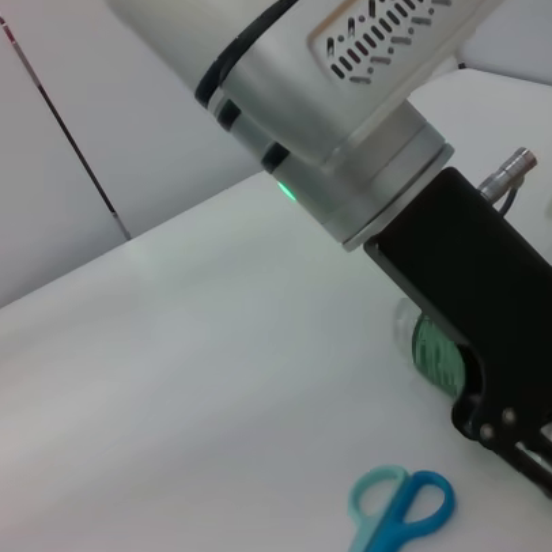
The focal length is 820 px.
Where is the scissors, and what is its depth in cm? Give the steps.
Position in the image: (381, 532)
Endpoints: (348, 511), (453, 511)
Apparent size = 453 - 348 = 105 px
Actual size ~ 5.2 cm
Distance from the camera = focal length * actual size / apparent size = 820 * 5.2 / 105 = 40.6 cm
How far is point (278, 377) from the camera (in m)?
0.519
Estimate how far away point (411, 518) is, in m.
0.379
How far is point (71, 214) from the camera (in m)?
0.821
